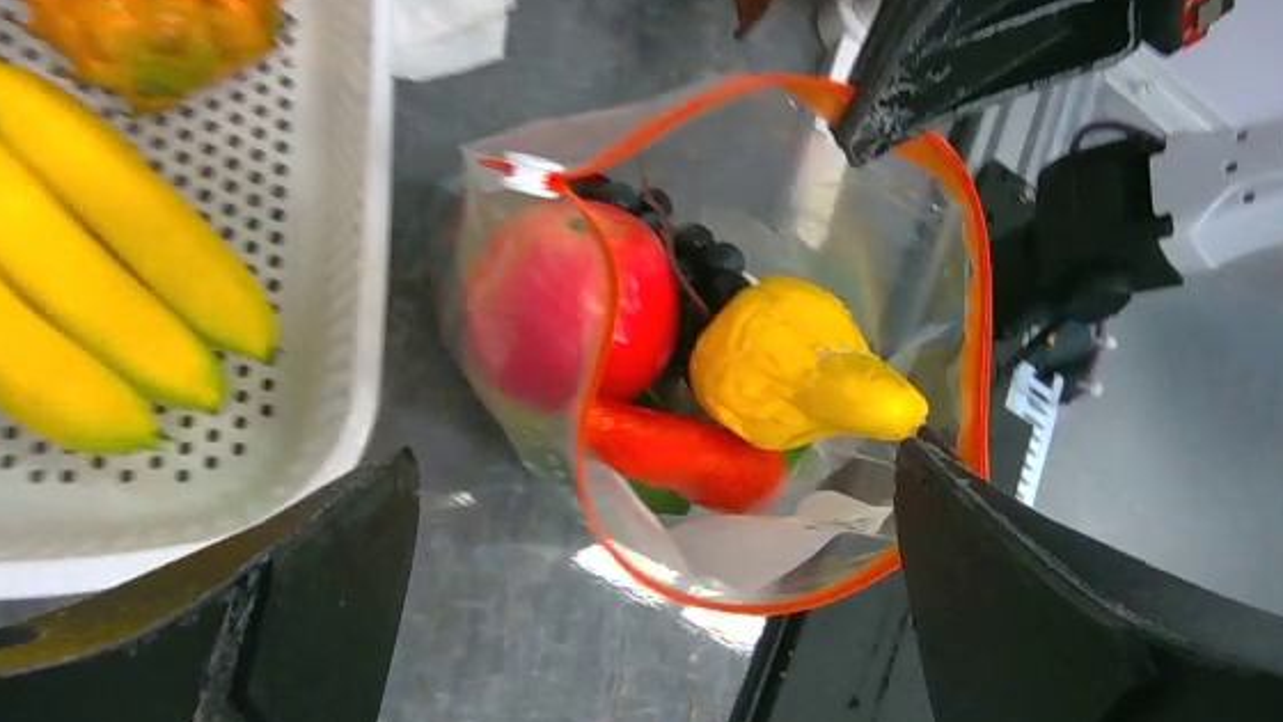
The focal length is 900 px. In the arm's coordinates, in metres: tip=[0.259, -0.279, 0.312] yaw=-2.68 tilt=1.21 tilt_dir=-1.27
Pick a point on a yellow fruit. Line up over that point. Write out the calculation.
Yellow fruit: at (26, 234)
Going straight down, the gripper lands at: (416, 574)
Error right in the picture: about -0.167 m
Error up in the picture: about 0.127 m
Picture right, in the arm's axes = (cos(yaw), sin(yaw)) = (cos(-2.68), sin(-2.68)) = (-0.895, -0.445)
Picture up, in the arm's axes = (-sin(yaw), cos(yaw)) = (0.445, -0.895)
Move = error right * picture right + error up * picture up = -0.167 * (-0.895, -0.445) + 0.127 * (0.445, -0.895) = (0.206, -0.039) m
Goal = tip + move = (0.259, -0.279) + (0.206, -0.039) = (0.465, -0.318) m
Distance to move = sqrt(0.206^2 + (-0.039)^2) = 0.210 m
Lined up before the move (within 0.02 m)? 0.210 >= 0.02, so no
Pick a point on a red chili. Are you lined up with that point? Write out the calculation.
Red chili: at (688, 454)
Going straight down, the gripper lands at: (416, 574)
Error right in the picture: about 0.066 m
Error up in the picture: about 0.031 m
Picture right, in the arm's axes = (cos(yaw), sin(yaw)) = (cos(-2.68), sin(-2.68)) = (-0.895, -0.445)
Picture up, in the arm's axes = (-sin(yaw), cos(yaw)) = (0.445, -0.895)
Move = error right * picture right + error up * picture up = 0.066 * (-0.895, -0.445) + 0.031 * (0.445, -0.895) = (-0.045, -0.057) m
Goal = tip + move = (0.259, -0.279) + (-0.045, -0.057) = (0.214, -0.336) m
Distance to move = sqrt((-0.045)^2 + (-0.057)^2) = 0.073 m
Lined up (within 0.02 m)? 0.073 >= 0.02, so no
